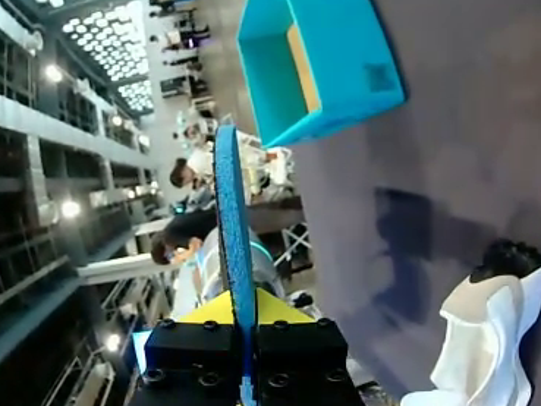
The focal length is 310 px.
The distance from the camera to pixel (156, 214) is 713.0 centimetres.
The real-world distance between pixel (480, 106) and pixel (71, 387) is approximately 671.2 centimetres.
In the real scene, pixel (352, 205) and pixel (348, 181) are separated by 5.6 centimetres, point to point.
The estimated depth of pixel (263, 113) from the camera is 71.7 centimetres.
